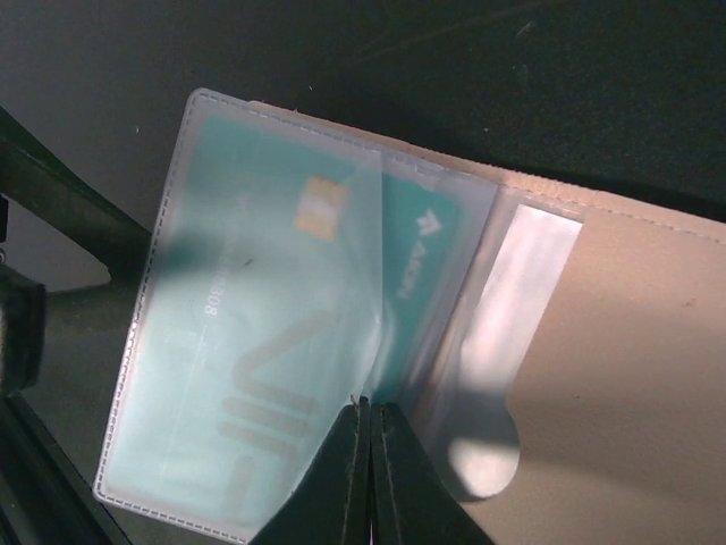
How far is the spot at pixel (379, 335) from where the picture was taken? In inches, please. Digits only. 3.6
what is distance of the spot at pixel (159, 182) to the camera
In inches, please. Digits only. 6.4
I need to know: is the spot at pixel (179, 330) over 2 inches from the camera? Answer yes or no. Yes.
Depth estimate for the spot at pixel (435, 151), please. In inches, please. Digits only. 4.0
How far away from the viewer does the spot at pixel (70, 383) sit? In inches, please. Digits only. 7.4
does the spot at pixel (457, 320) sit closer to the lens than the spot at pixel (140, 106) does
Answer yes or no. Yes.
